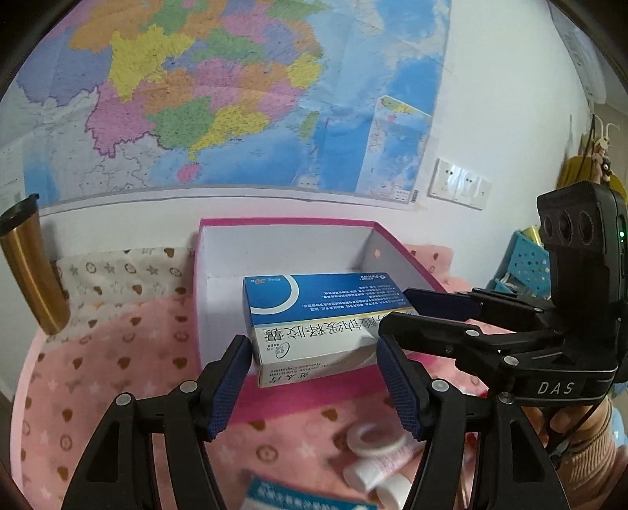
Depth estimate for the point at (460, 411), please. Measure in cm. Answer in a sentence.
The z-distance from the camera to the point at (460, 411) is 6 cm.
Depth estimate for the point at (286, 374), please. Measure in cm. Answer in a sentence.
The z-distance from the camera to the point at (286, 374) is 11 cm.
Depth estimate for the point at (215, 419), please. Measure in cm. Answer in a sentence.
The z-distance from the camera to the point at (215, 419) is 6 cm.
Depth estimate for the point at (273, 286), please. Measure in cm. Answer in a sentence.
The z-distance from the camera to the point at (273, 286) is 14 cm.
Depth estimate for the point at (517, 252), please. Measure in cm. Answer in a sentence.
The z-distance from the camera to the point at (517, 252) is 69 cm.
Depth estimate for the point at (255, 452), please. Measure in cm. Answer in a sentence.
The z-distance from the camera to the point at (255, 452) is 18 cm.
